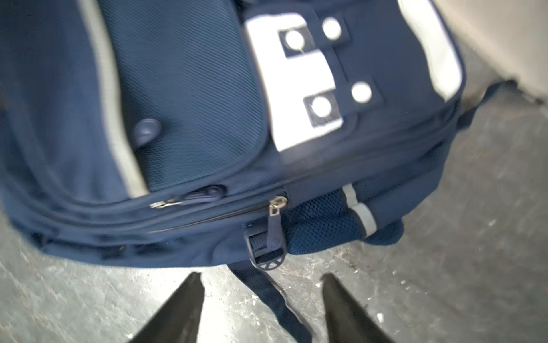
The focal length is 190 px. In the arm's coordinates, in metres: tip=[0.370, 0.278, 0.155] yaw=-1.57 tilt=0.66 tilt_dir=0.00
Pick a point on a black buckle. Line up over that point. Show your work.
Black buckle: pixel (269, 255)
Spot straight below the gripper: (267, 254)
Offset right in the image ≈ 0.001 m
Offset up in the image ≈ -0.002 m
Image right, in the arm's axes = (cos(yaw), sin(yaw)) = (cos(-1.57), sin(-1.57)) = (0.001, -1.000)
Image up, in the arm's axes = (-sin(yaw), cos(yaw)) = (1.000, 0.001)
Move = offset right × image right + offset up × image up = 0.001 × (0.001, -1.000) + (-0.002) × (1.000, 0.001) = (-0.002, -0.001) m
New position = tip + move = (0.370, 0.278) + (-0.002, -0.001) = (0.368, 0.277) m
Length of the move = √((-0.002)² + (-0.001)²) = 0.002 m
Lined up before moving (within 0.02 m)? 0.002 < 0.02, so yes
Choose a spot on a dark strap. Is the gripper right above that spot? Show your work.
Dark strap: pixel (267, 293)
Spot straight below the gripper: (267, 254)
Offset right in the image ≈ 0.001 m
Offset up in the image ≈ -0.056 m
Image right, in the arm's axes = (cos(yaw), sin(yaw)) = (cos(-1.57), sin(-1.57)) = (0.001, -1.000)
Image up, in the arm's axes = (-sin(yaw), cos(yaw)) = (1.000, 0.001)
Move = offset right × image right + offset up × image up = 0.001 × (0.001, -1.000) + (-0.056) × (1.000, 0.001) = (-0.056, -0.001) m
New position = tip + move = (0.370, 0.278) + (-0.056, -0.001) = (0.314, 0.277) m
Length of the move = √((-0.056)² + (-0.001)²) = 0.056 m
Lined up (within 0.02 m)? 0.056 ≥ 0.02, so no
